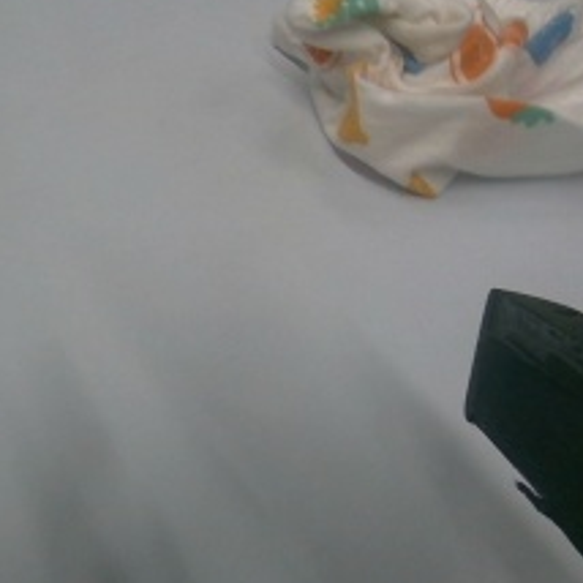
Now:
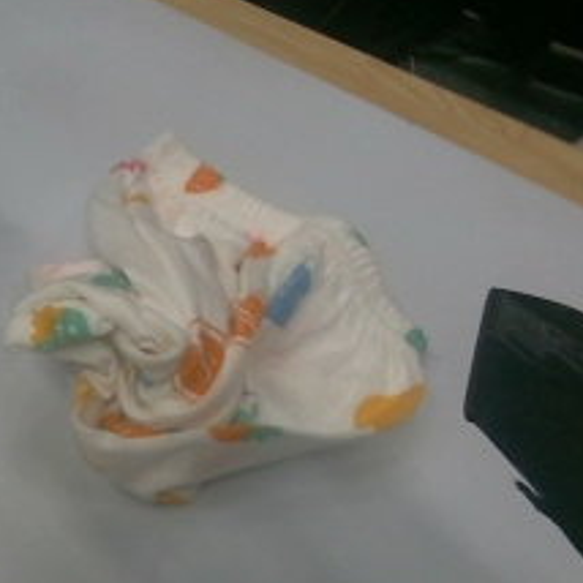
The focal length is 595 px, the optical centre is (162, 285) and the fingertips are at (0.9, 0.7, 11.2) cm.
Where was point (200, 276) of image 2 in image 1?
out of view
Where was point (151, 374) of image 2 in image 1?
[431, 50]
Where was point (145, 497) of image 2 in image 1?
[397, 177]
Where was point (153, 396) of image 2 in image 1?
[423, 79]
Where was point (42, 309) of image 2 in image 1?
out of view
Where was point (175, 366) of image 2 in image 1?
[458, 41]
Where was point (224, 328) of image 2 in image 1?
[497, 33]
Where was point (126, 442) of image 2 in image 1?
[408, 97]
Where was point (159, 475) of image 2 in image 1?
[422, 148]
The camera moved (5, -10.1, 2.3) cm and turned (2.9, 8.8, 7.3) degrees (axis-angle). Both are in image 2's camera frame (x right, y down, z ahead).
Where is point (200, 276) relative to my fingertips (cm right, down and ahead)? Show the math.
Match in image 1: out of view, so can't triangulate
Estimated depth ≈ 20.1 cm
Right of the camera = (x - centre x) * depth / focal length = (200 - 162) * 20.1 / 595 = 1.3 cm
Down from the camera = (y - centre y) * depth / focal length = (276 - 285) * 20.1 / 595 = -0.3 cm
From the fingertips = (right, down, depth) - fingertips = (1.3, -0.3, 20.1) - (0.9, 0.7, 11.2) = (0.4, -1.0, 8.9) cm
Would closing now pinch that exact spot? no
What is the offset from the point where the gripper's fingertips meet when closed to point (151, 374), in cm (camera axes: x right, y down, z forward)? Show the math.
Match in image 1: (431, 50)
Lens distortion: small
With the camera's turn undone = (431, 50) rotated by (-2.9, -8.8, -7.3) degrees = (296, 71)
Parallax in y = 71 - 374 = -303 px
Pixels from centre = 71 - 285 = -214 px
Depth = (focal length * move down - pixels from centre * move ahead) / parallax = (595 * (-10.1) - (-214) * 2.3) / (-303) = (-6009.5 - (-492.2)) / (-303) = -5517.3 / (-303) = 18.2 cm
Right of the camera = (x - centre x) * depth / focal length = (151 - 162) * 18.2 / 595 = -0.3 cm
Down from the camera = (y - centre y) * depth / focal length = (374 - 285) * 18.2 / 595 = 2.7 cm
From the fingertips = (right, down, depth) - fingertips = (-0.3, 2.7, 18.2) - (0.9, 0.7, 11.2) = (-1.2, 2.0, 7.0) cm
Would closing now pinch that exact spot? no
